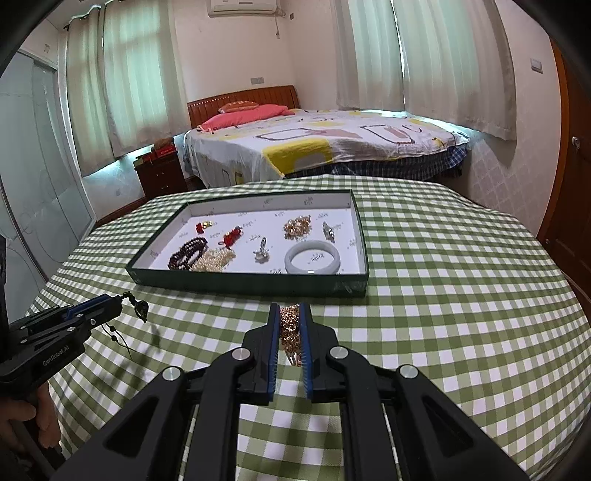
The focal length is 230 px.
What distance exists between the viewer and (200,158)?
1.417 m

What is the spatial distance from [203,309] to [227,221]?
20.0 cm

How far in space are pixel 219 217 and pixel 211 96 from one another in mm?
2394

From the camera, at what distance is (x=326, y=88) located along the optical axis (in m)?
1.936

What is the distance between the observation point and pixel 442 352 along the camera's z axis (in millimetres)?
159

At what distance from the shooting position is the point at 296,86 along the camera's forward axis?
7.565ft

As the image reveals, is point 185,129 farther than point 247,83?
No

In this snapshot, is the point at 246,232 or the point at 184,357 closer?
the point at 184,357

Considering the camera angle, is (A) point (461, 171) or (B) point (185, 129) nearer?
(A) point (461, 171)

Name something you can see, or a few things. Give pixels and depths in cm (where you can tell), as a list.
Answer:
- white bangle [312,256]
- tray [255,285]: 23.9 cm

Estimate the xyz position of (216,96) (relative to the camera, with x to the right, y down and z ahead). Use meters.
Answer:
(-0.804, -1.757, 1.982)

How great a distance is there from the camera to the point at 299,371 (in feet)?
0.576

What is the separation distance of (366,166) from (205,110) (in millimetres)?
2138

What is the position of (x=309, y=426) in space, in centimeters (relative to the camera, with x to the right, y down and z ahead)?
(1.6, 13.0, 13.5)

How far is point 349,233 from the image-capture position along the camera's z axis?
1.053 feet

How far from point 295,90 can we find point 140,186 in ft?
7.311

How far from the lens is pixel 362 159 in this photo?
2.327 feet

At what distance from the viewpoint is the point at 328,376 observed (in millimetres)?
65
